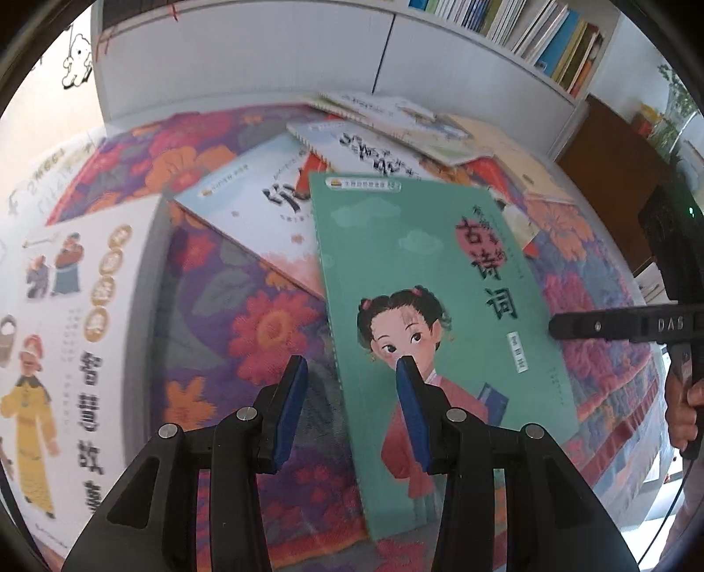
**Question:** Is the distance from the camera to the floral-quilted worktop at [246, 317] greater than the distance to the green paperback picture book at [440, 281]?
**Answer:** No.

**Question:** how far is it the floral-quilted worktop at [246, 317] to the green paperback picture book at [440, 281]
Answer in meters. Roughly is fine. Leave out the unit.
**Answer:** 0.11

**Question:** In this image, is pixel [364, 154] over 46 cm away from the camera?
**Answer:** No.

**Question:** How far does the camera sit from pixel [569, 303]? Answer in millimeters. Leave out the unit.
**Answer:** 192

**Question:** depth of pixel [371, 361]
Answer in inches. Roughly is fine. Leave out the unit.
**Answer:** 5

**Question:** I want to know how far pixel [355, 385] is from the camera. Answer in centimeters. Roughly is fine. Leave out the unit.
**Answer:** 12

